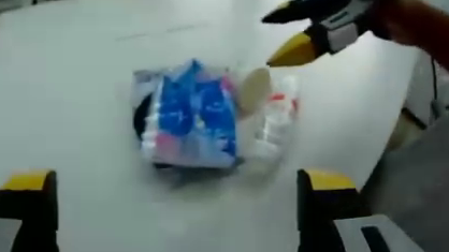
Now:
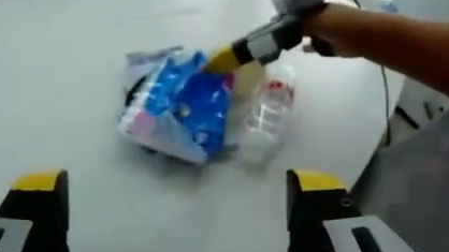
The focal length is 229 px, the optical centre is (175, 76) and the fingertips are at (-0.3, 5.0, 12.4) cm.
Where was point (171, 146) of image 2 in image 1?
[178, 160]
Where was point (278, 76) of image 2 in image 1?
[282, 88]
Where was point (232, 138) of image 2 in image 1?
[239, 151]
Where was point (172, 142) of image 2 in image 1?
[179, 156]
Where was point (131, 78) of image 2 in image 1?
[138, 96]
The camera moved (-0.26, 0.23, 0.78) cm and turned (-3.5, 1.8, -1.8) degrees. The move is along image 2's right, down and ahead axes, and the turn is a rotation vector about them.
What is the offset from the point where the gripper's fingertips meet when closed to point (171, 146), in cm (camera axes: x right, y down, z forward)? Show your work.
Match in image 1: (178, 160)
Lens distortion: small
With the camera's turn undone = (178, 160) rotated by (3.5, -1.8, 1.8) degrees = (168, 144)
Disparity in x = 168 - 171 = -3 px, too small to triangulate
Depth by eye: about 21.9 cm
Right of the camera: about -0.4 cm
Down from the camera: about 6.9 cm
From the fingertips = (right, down, depth) - fingertips = (-0.4, 6.9, 21.9) - (-0.3, 5.0, 12.4) = (-0.1, 1.9, 9.5) cm
Between the fingers? no
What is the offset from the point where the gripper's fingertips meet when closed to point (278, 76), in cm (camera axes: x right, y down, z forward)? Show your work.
Match in image 1: (282, 88)
Lens distortion: small
With the camera's turn undone = (282, 88) rotated by (3.5, -1.8, 1.8) degrees = (273, 77)
Disparity in x = 273 - 278 = -5 px, too small to triangulate
Depth by eye: about 30.5 cm
Right of the camera: about 14.8 cm
Down from the camera: about 0.0 cm
From the fingertips = (right, down, depth) - fingertips = (14.8, 0.0, 30.5) - (-0.3, 5.0, 12.4) = (15.1, -5.0, 18.1) cm
Between the fingers? no
